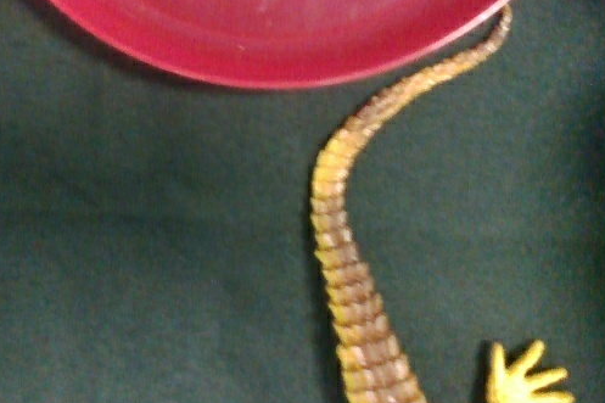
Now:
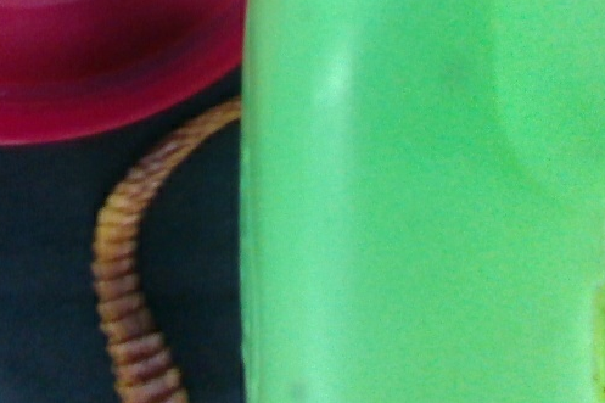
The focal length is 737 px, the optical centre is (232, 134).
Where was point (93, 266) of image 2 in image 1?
[311, 201]
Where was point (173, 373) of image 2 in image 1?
[378, 297]
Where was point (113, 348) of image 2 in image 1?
[328, 273]
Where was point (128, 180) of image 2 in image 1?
[346, 128]
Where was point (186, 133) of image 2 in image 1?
[402, 89]
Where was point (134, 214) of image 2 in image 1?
[348, 160]
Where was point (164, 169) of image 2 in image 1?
[379, 121]
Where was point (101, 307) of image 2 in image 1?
[317, 237]
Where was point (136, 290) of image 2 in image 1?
[347, 225]
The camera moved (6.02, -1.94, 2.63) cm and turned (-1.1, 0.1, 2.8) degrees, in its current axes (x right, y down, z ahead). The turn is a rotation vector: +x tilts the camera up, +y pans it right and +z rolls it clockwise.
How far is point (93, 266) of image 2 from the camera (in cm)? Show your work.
Match in image 1: (311, 201)
Lens distortion: small
With the camera's turn undone = (311, 201) rotated by (1.1, -0.1, -2.8) degrees = (312, 183)
Shift in x = 312 - 93 = 219 px
Pixels from centre = 312 - 232 = 80 px
Depth = (focal length * move right - pixels from centre * move ahead) / shift = (737 * 6.02 - 80 * 2.63) / 219 = (4436.74 - 210.4) / 219 = 4226.34 / 219 = 19.3 cm
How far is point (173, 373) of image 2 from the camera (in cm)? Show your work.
Match in image 1: (378, 297)
Lens distortion: small
With the camera's turn undone = (378, 297) rotated by (1.1, -0.1, -2.8) degrees = (383, 275)
Shift in x = 383 - 173 = 210 px
Pixels from centre = 383 - 232 = 151 px
Depth = (focal length * move right - pixels from centre * move ahead) / shift = (737 * 6.02 - 151 * 2.63) / 210 = (4436.74 - 397.13) / 210 = 4039.61 / 210 = 19.2 cm
